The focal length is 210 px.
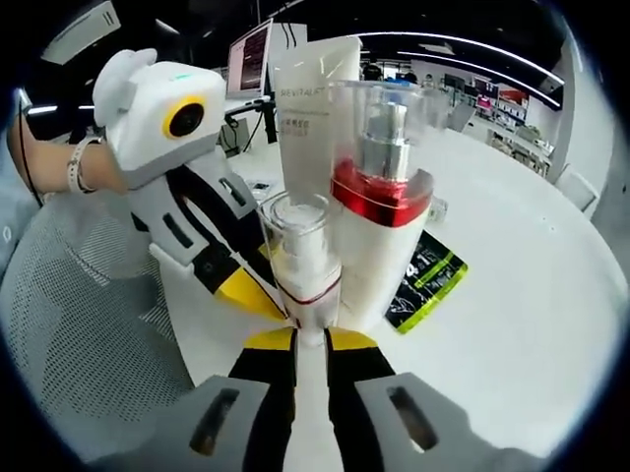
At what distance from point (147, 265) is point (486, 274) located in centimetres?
42.8

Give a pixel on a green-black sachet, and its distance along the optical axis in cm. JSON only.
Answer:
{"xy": [423, 281], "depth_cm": 17.9}

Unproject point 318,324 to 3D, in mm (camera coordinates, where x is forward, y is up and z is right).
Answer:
(114, -52, 3)

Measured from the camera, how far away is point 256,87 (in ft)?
1.424

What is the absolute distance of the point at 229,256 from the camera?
4.69 inches

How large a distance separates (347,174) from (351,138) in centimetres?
1.7

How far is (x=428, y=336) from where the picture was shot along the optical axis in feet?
0.458

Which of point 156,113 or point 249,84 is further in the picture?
point 249,84

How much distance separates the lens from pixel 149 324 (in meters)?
0.154

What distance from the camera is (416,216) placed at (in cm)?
7.4

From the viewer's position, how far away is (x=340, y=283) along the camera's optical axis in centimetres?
10.4

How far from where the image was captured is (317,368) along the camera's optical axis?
132mm

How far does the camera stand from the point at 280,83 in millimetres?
90

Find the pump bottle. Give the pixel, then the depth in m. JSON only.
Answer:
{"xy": [379, 197], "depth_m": 0.070}

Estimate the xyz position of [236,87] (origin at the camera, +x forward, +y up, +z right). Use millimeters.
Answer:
(521, 491, -250)

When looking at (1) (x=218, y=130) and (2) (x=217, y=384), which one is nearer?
(2) (x=217, y=384)

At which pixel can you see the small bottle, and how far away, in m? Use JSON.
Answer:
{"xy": [304, 255], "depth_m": 0.079}

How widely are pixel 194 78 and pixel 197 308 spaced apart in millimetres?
191

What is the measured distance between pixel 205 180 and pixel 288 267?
0.302 ft

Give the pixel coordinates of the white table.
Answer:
(513,324)

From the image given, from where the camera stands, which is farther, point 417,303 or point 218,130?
point 417,303
